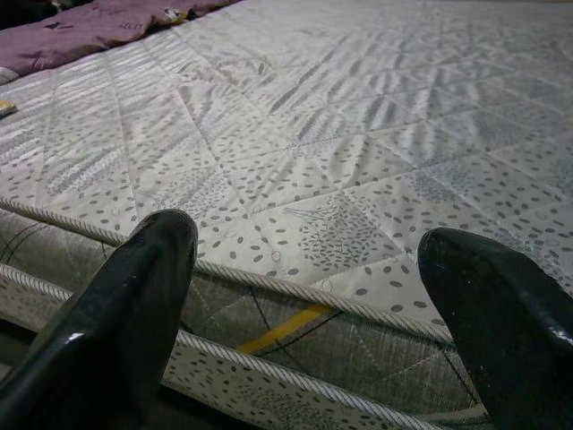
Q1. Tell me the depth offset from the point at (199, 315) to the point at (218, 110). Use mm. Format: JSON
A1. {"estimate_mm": 242}

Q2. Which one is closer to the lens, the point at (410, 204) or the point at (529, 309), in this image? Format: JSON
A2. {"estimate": "point at (529, 309)"}

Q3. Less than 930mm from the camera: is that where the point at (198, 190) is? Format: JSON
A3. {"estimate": true}

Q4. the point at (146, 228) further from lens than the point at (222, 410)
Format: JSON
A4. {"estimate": false}

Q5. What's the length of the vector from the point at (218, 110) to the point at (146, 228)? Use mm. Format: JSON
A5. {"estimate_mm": 487}

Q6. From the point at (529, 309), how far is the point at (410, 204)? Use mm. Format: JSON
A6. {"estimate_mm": 300}

